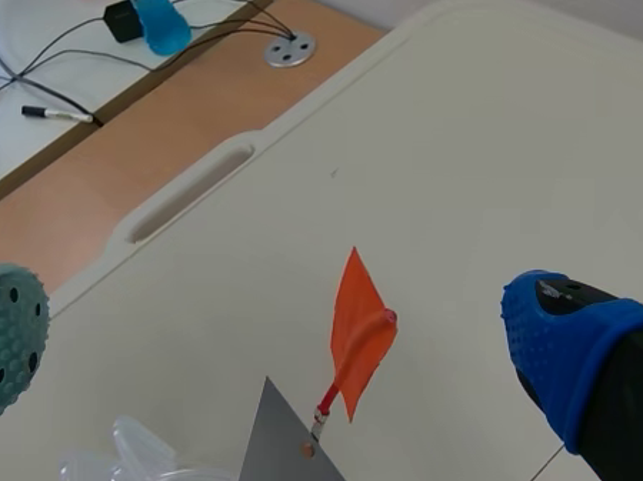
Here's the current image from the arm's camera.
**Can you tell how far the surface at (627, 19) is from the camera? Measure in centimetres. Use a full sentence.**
In camera coordinates, the surface at (627, 19) has a depth of 51.3 cm.

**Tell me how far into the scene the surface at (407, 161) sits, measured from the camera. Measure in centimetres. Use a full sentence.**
The estimated depth of the surface at (407, 161) from the camera is 35.3 cm.

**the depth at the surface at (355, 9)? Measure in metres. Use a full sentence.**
The estimated depth of the surface at (355, 9) from the camera is 0.830 m.

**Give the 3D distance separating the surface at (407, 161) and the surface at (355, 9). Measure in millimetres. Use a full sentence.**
The segment joining the surface at (407, 161) and the surface at (355, 9) has a length of 556 mm.

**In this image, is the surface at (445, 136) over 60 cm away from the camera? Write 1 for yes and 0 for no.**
0

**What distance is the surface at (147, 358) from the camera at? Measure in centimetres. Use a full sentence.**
The distance between the lens and the surface at (147, 358) is 31.2 cm.

